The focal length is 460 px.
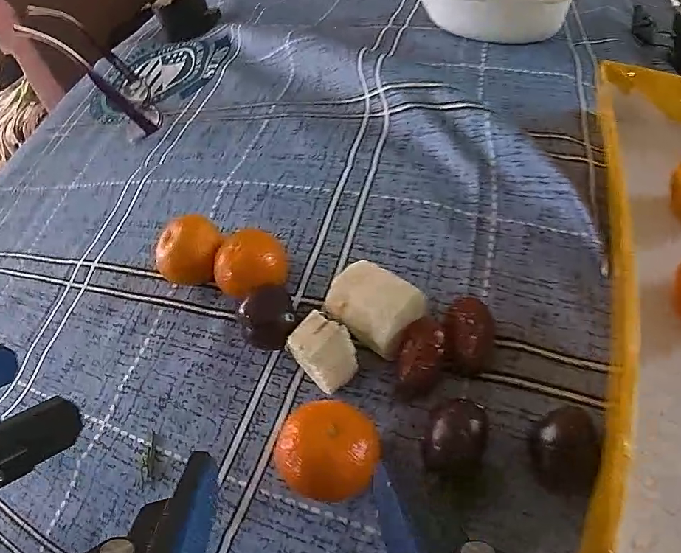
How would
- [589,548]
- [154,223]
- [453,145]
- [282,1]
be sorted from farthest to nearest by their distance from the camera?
[282,1]
[154,223]
[453,145]
[589,548]

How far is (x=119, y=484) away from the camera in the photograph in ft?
0.567

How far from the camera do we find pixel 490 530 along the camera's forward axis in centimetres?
14.0

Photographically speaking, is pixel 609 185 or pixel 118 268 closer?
pixel 609 185

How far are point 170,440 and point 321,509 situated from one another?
77 mm

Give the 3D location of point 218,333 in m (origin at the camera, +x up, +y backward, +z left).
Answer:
(-0.027, -0.213, 0.059)

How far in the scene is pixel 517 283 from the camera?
19.9 centimetres

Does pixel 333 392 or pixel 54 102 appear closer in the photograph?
pixel 333 392

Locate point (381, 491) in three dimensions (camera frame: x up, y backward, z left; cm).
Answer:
(-5.3, -10.4, -1.1)

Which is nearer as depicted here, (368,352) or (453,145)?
(368,352)

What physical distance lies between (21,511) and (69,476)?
39mm

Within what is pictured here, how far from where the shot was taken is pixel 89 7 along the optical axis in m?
1.093

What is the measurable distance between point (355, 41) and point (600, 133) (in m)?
0.206

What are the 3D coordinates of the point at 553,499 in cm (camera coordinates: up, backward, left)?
(-8.0, -14.2, -8.3)

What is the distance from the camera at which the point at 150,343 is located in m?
0.217

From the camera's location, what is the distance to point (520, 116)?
0.262 meters

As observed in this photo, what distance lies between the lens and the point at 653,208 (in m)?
0.203

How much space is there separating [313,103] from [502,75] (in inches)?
5.39

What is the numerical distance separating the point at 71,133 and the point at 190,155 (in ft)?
0.602

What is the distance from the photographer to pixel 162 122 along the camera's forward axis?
340mm

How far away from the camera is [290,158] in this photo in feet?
0.908

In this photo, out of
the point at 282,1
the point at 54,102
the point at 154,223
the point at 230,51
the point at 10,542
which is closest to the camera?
the point at 10,542

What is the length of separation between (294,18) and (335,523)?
1.442 ft
